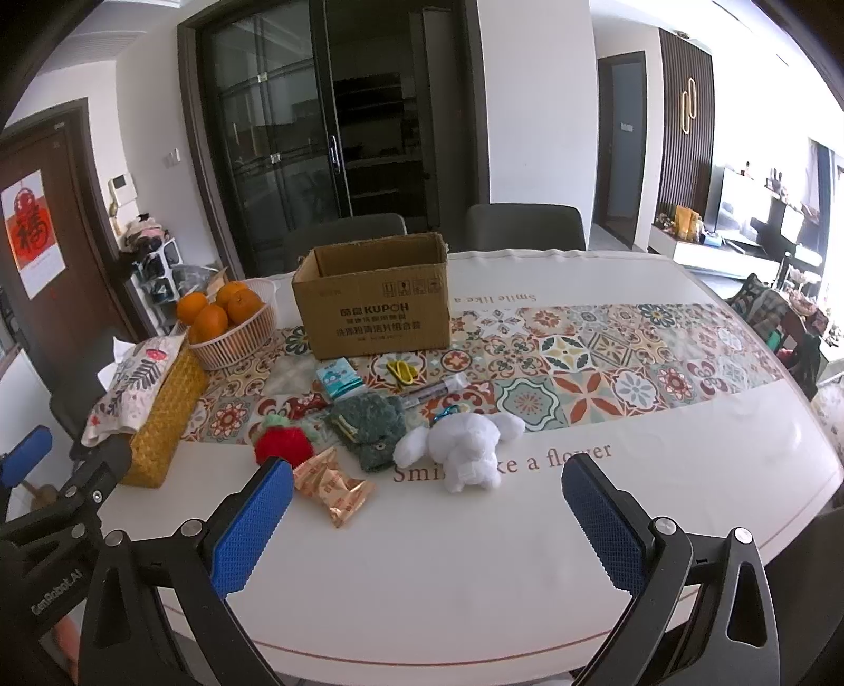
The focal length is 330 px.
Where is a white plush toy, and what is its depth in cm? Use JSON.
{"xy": [461, 441], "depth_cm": 33.4}
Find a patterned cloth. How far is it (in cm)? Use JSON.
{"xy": [560, 368], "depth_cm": 48.1}
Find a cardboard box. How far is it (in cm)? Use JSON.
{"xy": [364, 296], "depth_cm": 46.1}
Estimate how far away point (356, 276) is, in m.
0.439
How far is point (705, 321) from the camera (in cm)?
54.3
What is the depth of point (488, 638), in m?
0.219
